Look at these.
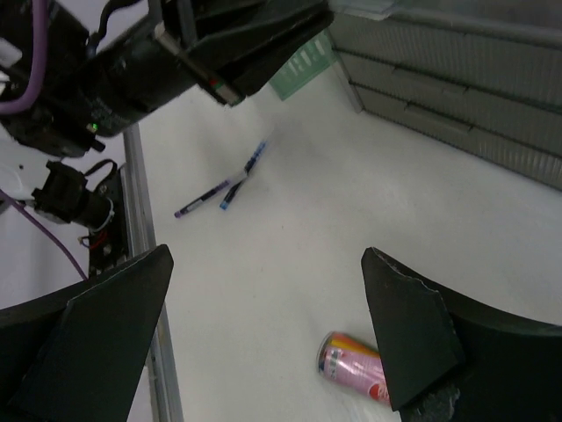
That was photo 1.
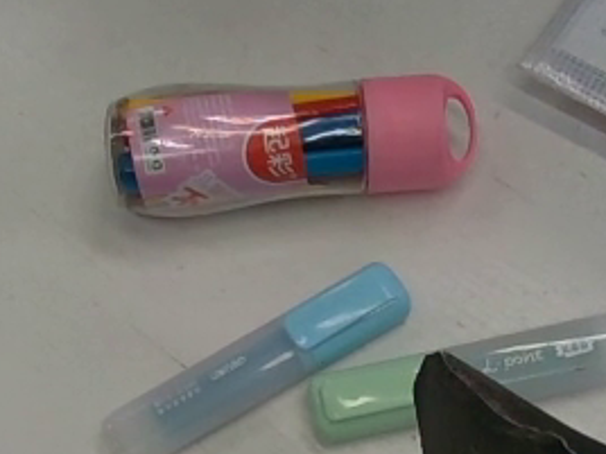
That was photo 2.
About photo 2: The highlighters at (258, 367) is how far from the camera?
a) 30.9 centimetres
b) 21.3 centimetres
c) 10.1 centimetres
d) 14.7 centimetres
a) 30.9 centimetres
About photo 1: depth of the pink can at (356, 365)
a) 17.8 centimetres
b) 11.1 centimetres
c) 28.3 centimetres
c) 28.3 centimetres
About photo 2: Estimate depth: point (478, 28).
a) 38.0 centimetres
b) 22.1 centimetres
a) 38.0 centimetres
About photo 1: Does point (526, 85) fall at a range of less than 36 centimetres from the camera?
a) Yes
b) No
a) Yes
